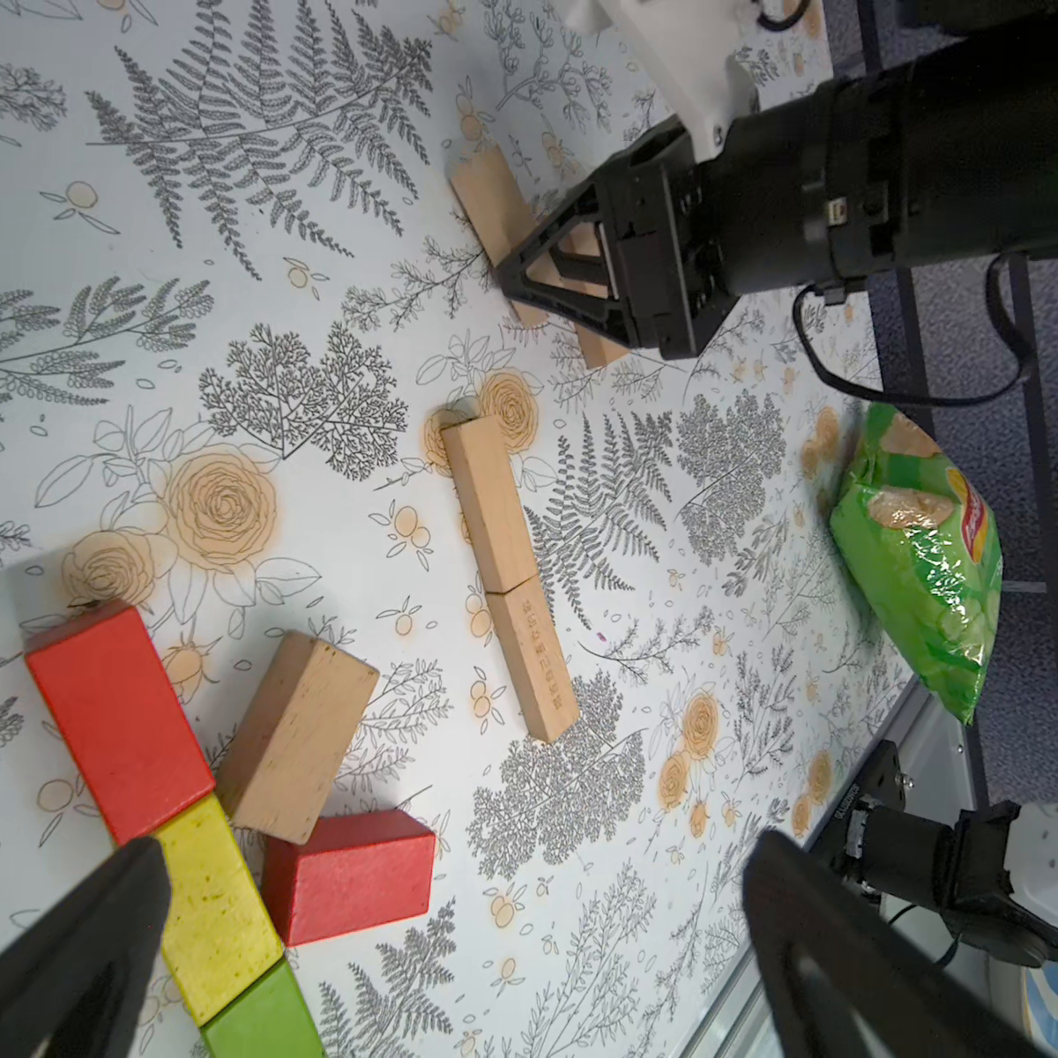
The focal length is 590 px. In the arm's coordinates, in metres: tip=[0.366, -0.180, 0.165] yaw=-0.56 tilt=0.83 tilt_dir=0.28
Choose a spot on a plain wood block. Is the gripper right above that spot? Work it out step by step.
Plain wood block: at (294, 736)
Going straight down, the gripper lands at: (207, 717)
Error right in the image ≈ 0.020 m
Error up in the image ≈ -0.004 m
Image right, in the arm's axes = (cos(yaw), sin(yaw)) = (cos(-0.56), sin(-0.56)) = (0.847, -0.531)
Image up, in the arm's axes = (-sin(yaw), cos(yaw)) = (0.531, 0.847)
Move = error right · image right + error up · image up = 0.020 · (0.847, -0.531) + (-0.004) · (0.531, 0.847) = (0.015, -0.014) m
Goal = tip + move = (0.366, -0.180) + (0.015, -0.014) = (0.381, -0.194) m
Distance to move = √(0.015² + (-0.014)²) = 0.021 m
Lined up (within 0.02 m)? 0.021 ≥ 0.02, so no
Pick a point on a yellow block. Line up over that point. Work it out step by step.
Yellow block: at (223, 945)
Going straight down, the gripper lands at: (207, 717)
Error right in the image ≈ 0.001 m
Error up in the image ≈ -0.061 m
Image right, in the arm's axes = (cos(yaw), sin(yaw)) = (cos(-0.56), sin(-0.56)) = (0.847, -0.531)
Image up, in the arm's axes = (-sin(yaw), cos(yaw)) = (0.531, 0.847)
Move = error right · image right + error up · image up = 0.001 · (0.847, -0.531) + (-0.061) · (0.531, 0.847) = (-0.032, -0.052) m
Goal = tip + move = (0.366, -0.180) + (-0.032, -0.052) = (0.334, -0.232) m
Distance to move = √((-0.032)² + (-0.052)²) = 0.061 m
Already lined up (within 0.02 m)? 0.061 ≥ 0.02, so no
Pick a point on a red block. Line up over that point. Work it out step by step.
Red block: at (94, 663)
Going straight down, the gripper lands at: (207, 717)
Error right in the image ≈ -0.039 m
Error up in the image ≈ 0.022 m
Image right, in the arm's axes = (cos(yaw), sin(yaw)) = (cos(-0.56), sin(-0.56)) = (0.847, -0.531)
Image up, in the arm's axes = (-sin(yaw), cos(yaw)) = (0.531, 0.847)
Move = error right · image right + error up · image up = -0.039 · (0.847, -0.531) + 0.022 · (0.531, 0.847) = (-0.021, 0.039) m
Goal = tip + move = (0.366, -0.180) + (-0.021, 0.039) = (0.345, -0.141) m
Distance to move = √((-0.021)² + 0.039²) = 0.044 m
Already lined up (within 0.02 m)? 0.044 ≥ 0.02, so no
